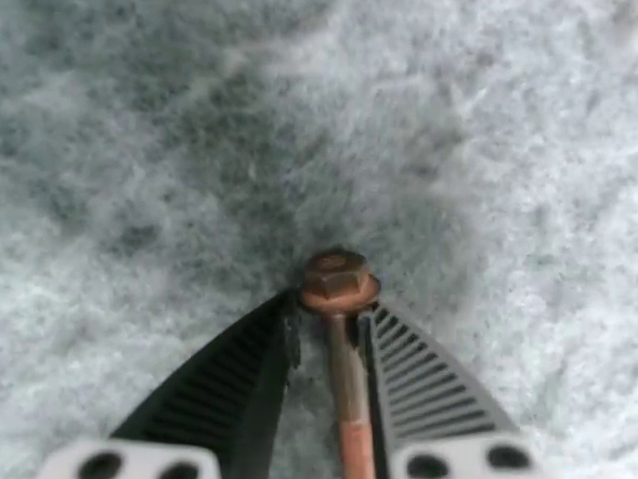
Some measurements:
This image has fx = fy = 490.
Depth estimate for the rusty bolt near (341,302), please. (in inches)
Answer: 4.5 inches
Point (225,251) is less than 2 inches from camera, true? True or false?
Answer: False
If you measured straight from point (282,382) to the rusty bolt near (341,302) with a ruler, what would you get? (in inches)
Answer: 0.9 inches
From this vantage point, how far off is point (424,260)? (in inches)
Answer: 5.1 inches
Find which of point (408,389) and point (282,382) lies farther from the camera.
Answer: Point (282,382)
